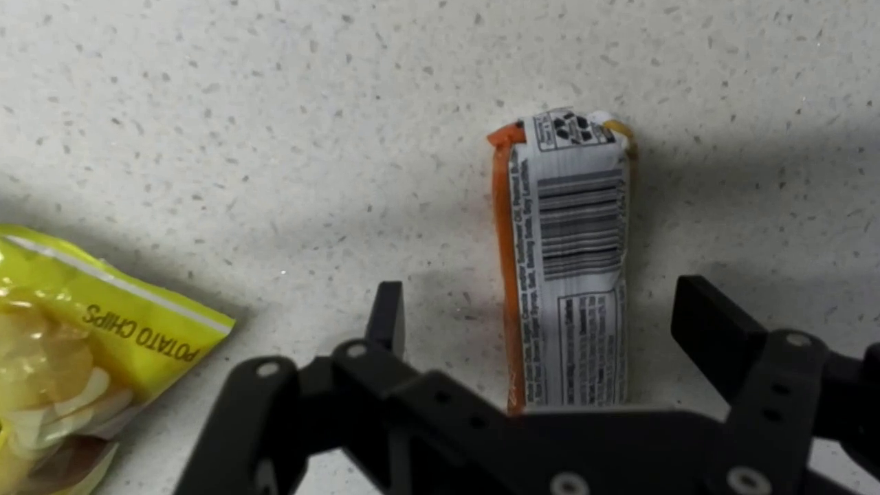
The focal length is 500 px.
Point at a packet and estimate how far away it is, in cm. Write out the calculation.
Location: (566, 152)
Edge pixels: (501, 263), (625, 254)
Span in the image = sqrt((625 - 501)**2 + (263 - 254)**2) = 124 px
Physical span ~ 3.8 cm
Depth = focal length * physical span / span in the image = 500 * 3.8 / 124 = 15.3 cm
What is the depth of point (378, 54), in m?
0.153
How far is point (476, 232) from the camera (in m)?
0.175
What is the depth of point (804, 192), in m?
0.175
